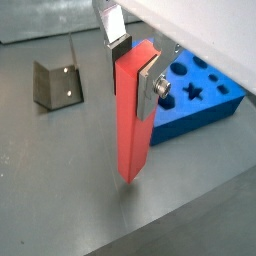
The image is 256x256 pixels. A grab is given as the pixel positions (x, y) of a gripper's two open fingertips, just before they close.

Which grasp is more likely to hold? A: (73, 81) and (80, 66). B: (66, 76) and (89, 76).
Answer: B

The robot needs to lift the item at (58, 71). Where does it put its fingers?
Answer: [[65, 65], [85, 61]]

